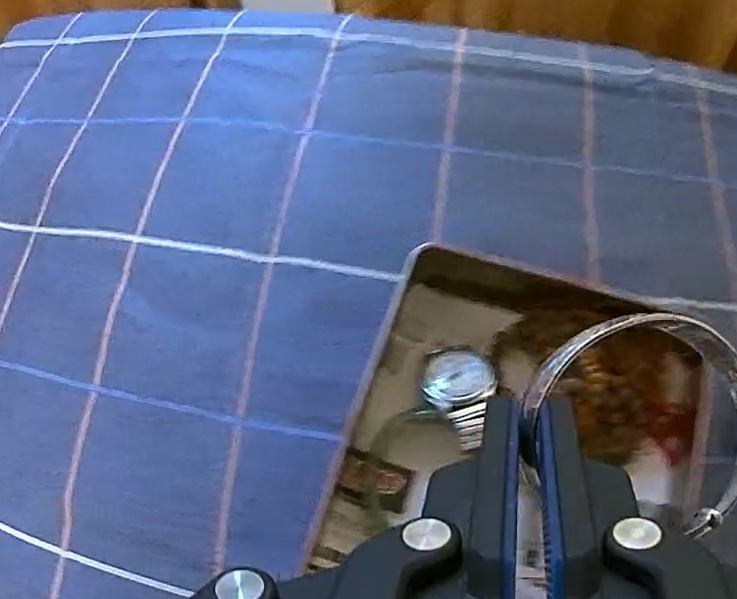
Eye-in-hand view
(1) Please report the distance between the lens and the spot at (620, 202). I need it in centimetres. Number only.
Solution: 33.7
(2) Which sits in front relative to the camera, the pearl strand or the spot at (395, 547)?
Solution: No pearl strand in this image.
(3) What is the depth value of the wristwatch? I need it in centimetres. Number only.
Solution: 28.1
